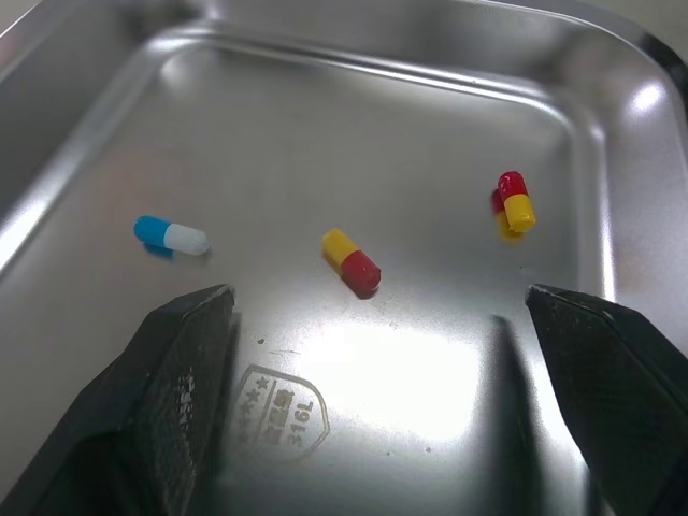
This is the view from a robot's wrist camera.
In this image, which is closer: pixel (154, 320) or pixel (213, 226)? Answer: Pixel (154, 320) is closer.
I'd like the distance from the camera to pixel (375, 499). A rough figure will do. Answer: Its depth is about 9 cm.
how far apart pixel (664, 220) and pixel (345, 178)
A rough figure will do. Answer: The distance is about 9 cm.
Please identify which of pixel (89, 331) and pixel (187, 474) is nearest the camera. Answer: The closer one is pixel (187, 474).
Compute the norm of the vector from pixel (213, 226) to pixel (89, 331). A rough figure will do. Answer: I'd say 4 cm.
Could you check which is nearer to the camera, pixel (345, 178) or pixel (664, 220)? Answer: Pixel (664, 220), it seems.
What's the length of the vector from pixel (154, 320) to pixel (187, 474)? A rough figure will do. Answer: That's roughly 3 cm.
